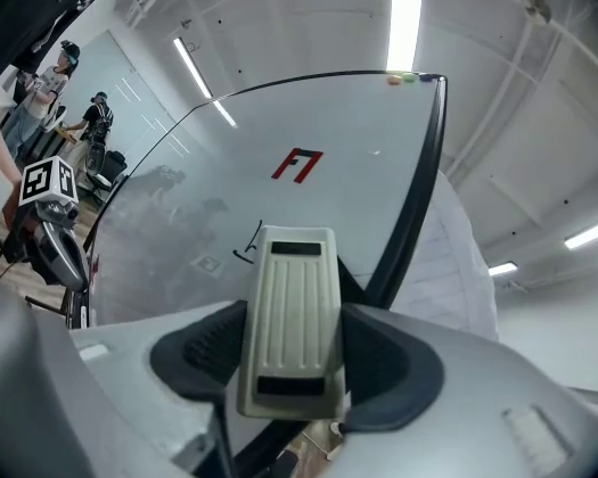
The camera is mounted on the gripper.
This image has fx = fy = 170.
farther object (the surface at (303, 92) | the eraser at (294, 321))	the surface at (303, 92)
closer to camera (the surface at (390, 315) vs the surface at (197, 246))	the surface at (390, 315)
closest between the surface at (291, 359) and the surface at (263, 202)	the surface at (291, 359)
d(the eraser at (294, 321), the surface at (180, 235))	220 millimetres
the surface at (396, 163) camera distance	164 millimetres
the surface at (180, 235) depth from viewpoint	222 millimetres
